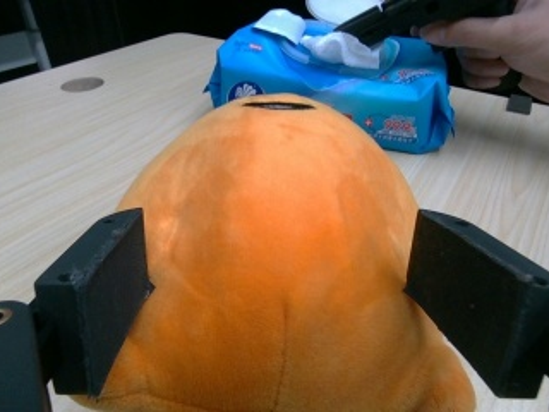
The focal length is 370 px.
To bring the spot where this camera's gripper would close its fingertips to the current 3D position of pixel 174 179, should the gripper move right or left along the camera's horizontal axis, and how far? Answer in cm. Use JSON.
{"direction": "left", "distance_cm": 2.8}

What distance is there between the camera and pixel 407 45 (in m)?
0.340

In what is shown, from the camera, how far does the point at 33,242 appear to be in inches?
8.67

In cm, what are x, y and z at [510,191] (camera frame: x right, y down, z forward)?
(17.3, -1.1, 28.8)

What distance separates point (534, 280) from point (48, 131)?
0.380 m

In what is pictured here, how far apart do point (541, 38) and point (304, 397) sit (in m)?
0.305

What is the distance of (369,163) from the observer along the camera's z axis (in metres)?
0.112

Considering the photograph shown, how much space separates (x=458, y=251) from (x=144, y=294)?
0.235ft

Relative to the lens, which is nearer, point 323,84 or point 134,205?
point 134,205

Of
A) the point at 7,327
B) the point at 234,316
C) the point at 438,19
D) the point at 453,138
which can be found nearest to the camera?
the point at 7,327

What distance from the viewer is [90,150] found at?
0.311m

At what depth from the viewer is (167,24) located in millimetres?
1393

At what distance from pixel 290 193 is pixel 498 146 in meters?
0.319

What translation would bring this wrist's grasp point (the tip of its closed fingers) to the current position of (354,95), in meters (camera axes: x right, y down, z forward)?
(0.063, -0.096, 0.190)

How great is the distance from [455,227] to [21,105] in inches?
17.38

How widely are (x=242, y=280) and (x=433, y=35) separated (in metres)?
0.293

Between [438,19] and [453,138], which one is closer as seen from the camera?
[438,19]

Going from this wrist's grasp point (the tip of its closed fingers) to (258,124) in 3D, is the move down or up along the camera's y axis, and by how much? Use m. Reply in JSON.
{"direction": "up", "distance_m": 0.030}

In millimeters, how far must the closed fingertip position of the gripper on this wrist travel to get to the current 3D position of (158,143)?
242

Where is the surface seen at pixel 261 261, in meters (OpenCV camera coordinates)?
(-0.003, 0.013, 0.084)

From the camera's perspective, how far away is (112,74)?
1.504 ft

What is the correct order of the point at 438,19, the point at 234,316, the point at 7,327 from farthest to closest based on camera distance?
the point at 438,19 > the point at 234,316 > the point at 7,327

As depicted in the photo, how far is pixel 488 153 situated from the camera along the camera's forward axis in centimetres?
33.1

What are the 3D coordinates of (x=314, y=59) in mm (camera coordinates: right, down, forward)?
(33, -122, 314)

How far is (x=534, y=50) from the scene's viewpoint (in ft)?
0.915

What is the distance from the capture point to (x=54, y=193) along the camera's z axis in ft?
0.857

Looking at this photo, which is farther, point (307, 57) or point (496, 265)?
point (307, 57)
